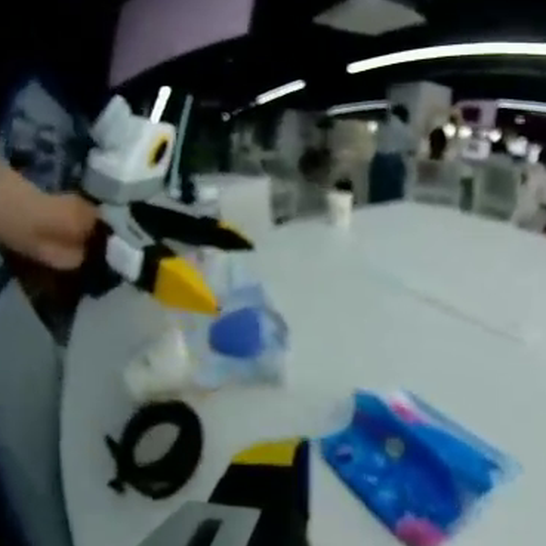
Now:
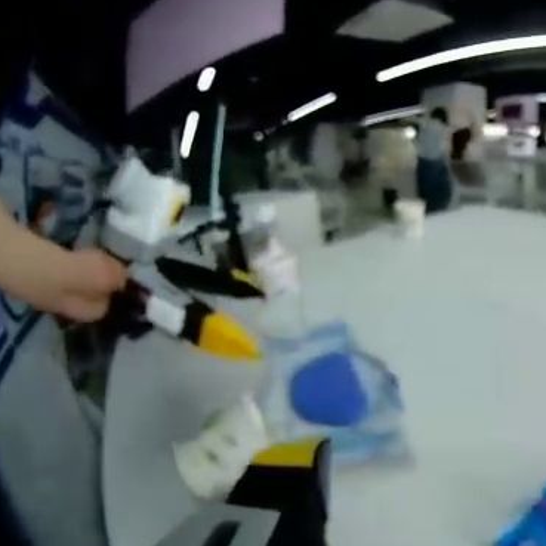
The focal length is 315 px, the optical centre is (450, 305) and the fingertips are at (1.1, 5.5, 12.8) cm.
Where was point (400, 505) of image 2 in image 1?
[266, 412]
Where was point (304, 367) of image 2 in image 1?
[223, 316]
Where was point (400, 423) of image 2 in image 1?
[281, 358]
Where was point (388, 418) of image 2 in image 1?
[273, 353]
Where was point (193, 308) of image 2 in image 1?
[152, 250]
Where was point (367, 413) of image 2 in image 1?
[260, 350]
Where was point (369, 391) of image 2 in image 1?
[265, 336]
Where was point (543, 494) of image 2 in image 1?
[356, 405]
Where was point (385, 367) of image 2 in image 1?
[282, 320]
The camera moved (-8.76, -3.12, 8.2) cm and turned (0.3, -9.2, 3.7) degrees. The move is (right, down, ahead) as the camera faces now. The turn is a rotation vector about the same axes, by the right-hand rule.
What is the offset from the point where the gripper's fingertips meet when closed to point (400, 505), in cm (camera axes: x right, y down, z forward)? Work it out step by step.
Same point in image 1: (266, 412)
Lens distortion: too large to triangulate
Estimated depth: about 19.0 cm
Right of the camera: about -3.6 cm
Down from the camera: about 14.3 cm
Offset = (right, down, depth) - fingertips = (-3.6, 14.3, 19.0) - (1.1, 5.5, 12.8) = (-4.7, 8.8, 6.2) cm
Between the fingers? no
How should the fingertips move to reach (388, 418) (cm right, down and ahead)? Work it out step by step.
Same point in image 1: (273, 353)
Lens distortion: large, but it mostly cancels out here
Corrected for the turn = (273, 353) rotated by (-0.3, 9.2, -3.7) degrees = (338, 360)
Parallax in y = 360 - 418 = -58 px
Pixels from centre = 360 - 305 = 55 px
Depth = (focal length * move down - pixels from centre * move ahead) / parallax = (315 * (-3.12) - 55 * 8.2) / (-58) = (-982.8 - 451) / (-58) = -1433.8 / (-58) = 24.7 cm
Right of the camera: about -5.1 cm
Down from the camera: about 9.4 cm
Offset = (right, down, depth) - fingertips = (-5.1, 9.4, 24.7) - (1.1, 5.5, 12.8) = (-6.2, 3.9, 11.9) cm
Between the fingers? no
